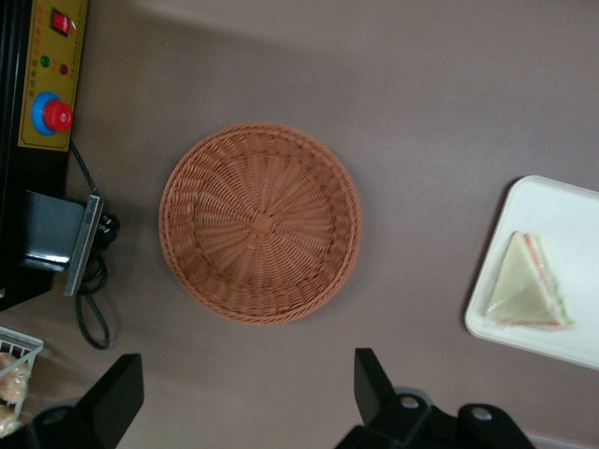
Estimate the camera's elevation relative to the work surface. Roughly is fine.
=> ~57 cm
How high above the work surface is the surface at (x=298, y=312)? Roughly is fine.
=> ~5 cm
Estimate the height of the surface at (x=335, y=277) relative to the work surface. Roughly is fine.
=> ~5 cm
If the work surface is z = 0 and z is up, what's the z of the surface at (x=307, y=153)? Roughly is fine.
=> ~4 cm
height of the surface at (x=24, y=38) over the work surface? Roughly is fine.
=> ~12 cm
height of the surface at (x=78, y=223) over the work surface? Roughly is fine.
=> ~6 cm
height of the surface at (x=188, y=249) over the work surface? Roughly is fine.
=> ~3 cm
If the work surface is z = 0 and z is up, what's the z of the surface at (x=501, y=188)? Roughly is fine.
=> ~0 cm
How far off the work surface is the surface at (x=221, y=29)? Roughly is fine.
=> ~0 cm
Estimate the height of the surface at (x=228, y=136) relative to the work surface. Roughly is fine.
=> ~5 cm
